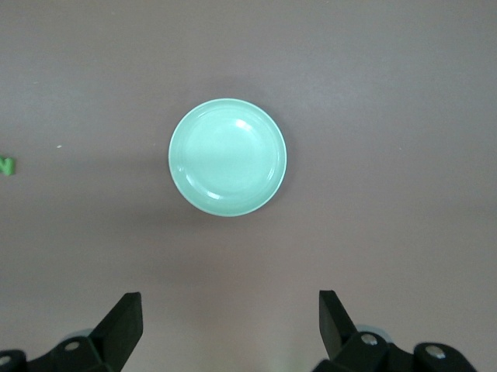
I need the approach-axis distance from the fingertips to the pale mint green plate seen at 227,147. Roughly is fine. 36 cm.
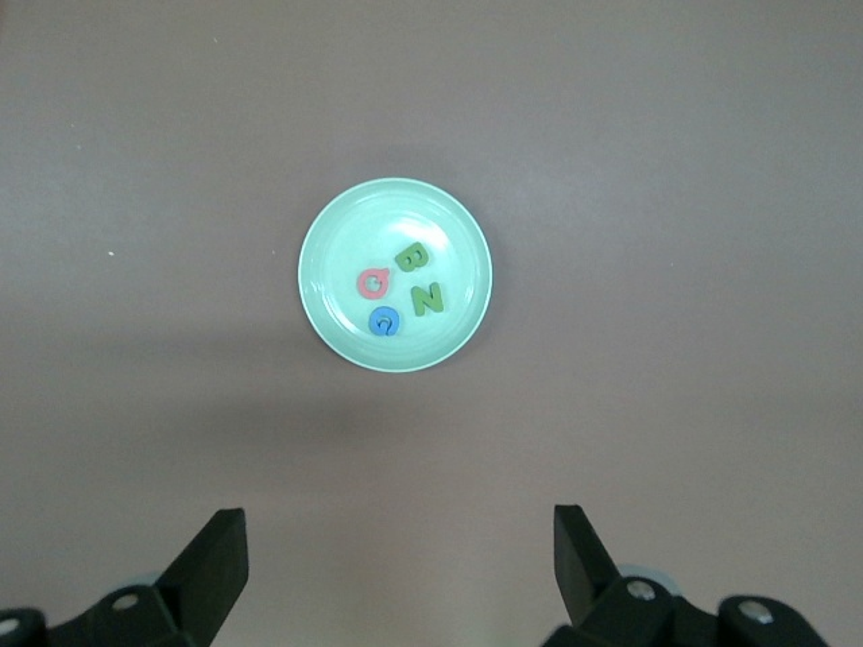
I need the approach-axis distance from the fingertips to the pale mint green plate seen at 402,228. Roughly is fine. 40 cm.
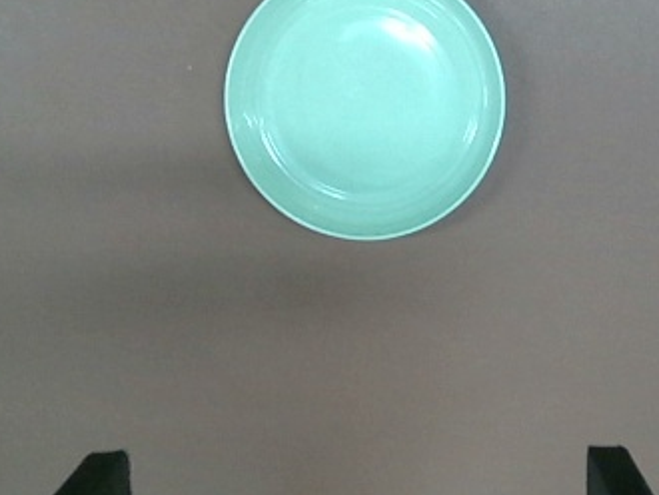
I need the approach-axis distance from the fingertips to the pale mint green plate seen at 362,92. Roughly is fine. 41 cm.
